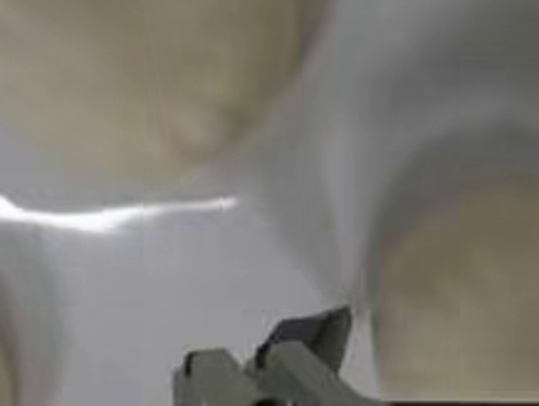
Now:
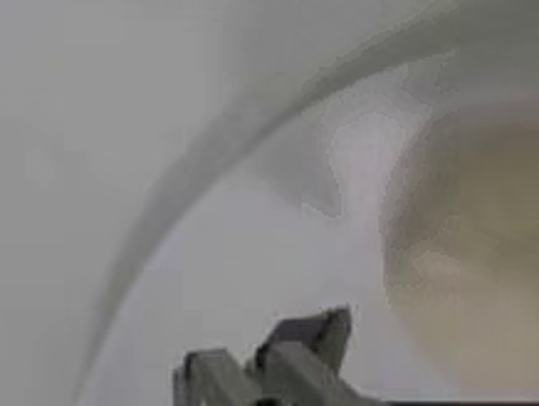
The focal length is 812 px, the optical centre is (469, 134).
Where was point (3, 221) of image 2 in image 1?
out of view
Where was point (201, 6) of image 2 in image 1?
out of view
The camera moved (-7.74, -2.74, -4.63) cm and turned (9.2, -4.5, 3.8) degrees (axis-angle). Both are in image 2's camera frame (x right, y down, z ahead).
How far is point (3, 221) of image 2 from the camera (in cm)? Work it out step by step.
Same point in image 1: out of view, so can't triangulate
Estimated depth ≈ 27.0 cm
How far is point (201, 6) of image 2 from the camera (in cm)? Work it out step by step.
Same point in image 1: out of view, so can't triangulate
Estimated depth ≈ 27.7 cm
